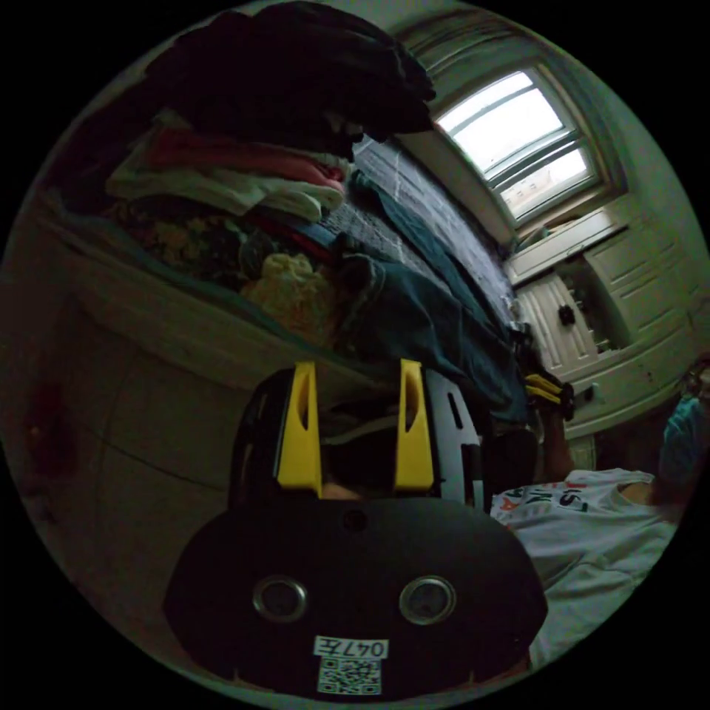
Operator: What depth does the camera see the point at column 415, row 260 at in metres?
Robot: 0.525
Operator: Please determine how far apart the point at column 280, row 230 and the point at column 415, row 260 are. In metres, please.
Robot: 0.380
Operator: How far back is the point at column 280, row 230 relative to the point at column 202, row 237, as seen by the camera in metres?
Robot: 0.059
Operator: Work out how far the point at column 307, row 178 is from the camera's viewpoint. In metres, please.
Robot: 0.274
